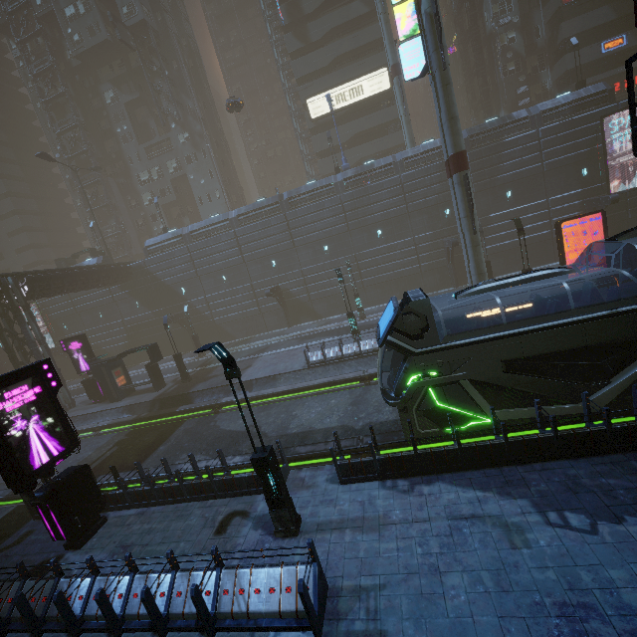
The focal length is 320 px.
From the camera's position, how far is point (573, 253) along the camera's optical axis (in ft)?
97.8

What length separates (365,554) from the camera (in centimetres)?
740

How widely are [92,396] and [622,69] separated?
2401 inches

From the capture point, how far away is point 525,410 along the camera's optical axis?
32.6ft

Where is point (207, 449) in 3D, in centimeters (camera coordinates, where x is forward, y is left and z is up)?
(1656, 577, -681)

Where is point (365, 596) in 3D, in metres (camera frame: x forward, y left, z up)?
(6.53, -0.97, -5.70)

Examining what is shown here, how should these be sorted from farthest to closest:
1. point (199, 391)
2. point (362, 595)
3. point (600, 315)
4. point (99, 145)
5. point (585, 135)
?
point (99, 145) → point (585, 135) → point (199, 391) → point (600, 315) → point (362, 595)

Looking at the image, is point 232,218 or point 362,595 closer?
point 362,595

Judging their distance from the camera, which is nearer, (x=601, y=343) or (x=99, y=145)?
(x=601, y=343)

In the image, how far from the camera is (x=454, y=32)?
45.7m

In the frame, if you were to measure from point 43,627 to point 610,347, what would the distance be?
16367 millimetres

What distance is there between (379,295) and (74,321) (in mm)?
39180

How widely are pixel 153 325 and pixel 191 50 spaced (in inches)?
1728

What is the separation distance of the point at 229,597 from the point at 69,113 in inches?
2579

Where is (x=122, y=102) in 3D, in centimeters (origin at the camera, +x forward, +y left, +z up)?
(4744, 2913, 3224)

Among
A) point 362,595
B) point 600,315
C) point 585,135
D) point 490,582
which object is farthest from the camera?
point 585,135

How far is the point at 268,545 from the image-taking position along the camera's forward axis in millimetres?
8398

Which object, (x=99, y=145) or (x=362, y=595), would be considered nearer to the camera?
(x=362, y=595)

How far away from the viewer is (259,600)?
664 cm

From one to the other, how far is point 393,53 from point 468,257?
2375 cm

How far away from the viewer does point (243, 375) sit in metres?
23.4

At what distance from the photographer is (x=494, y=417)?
9.30 m

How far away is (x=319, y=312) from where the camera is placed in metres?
35.4
